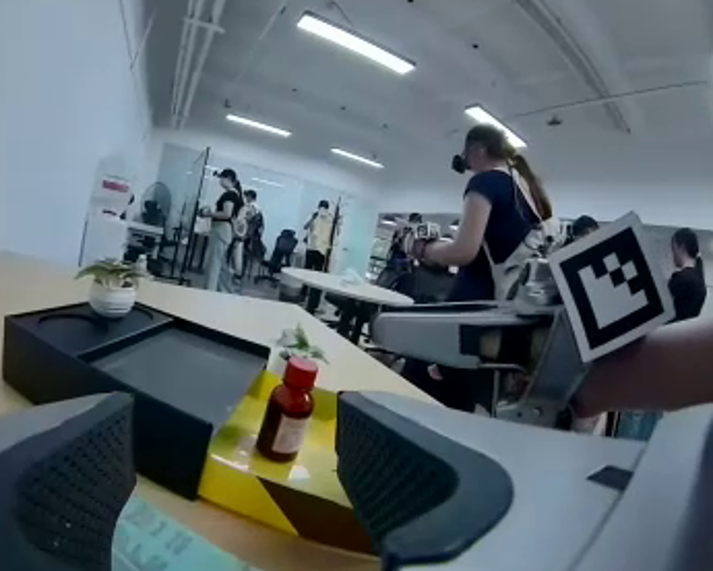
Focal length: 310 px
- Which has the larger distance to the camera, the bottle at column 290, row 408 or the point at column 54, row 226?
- the point at column 54, row 226
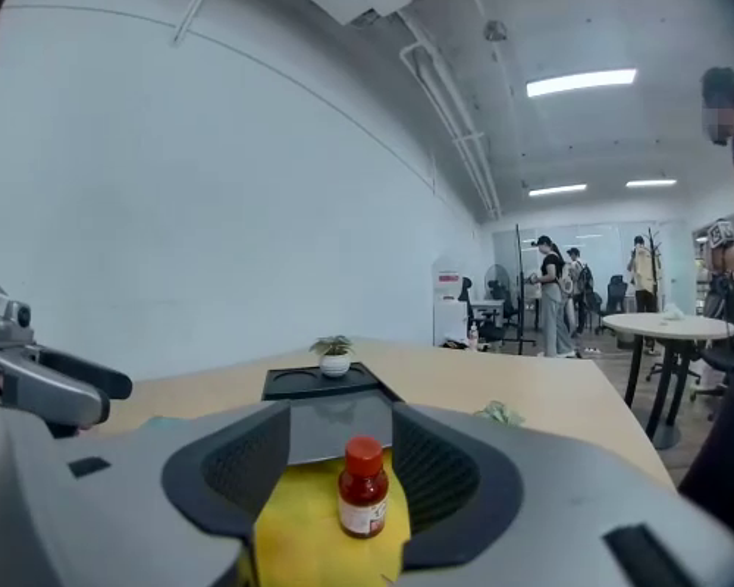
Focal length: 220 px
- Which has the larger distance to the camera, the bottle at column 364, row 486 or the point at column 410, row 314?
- the point at column 410, row 314
